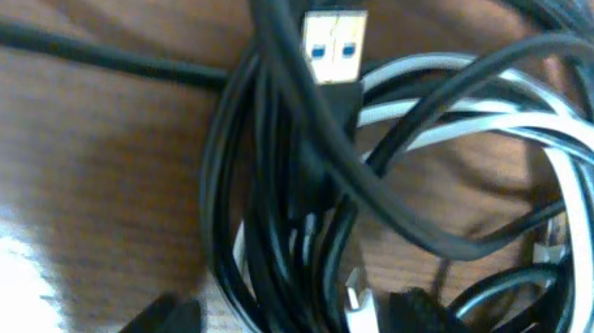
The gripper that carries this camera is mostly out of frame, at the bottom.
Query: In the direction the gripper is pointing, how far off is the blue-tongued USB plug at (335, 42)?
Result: 0.015m
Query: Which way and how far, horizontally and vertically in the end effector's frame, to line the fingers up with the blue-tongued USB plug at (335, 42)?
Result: right by 0.009m, then up by 0.058m
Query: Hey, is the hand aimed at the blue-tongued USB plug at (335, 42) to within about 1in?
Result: no
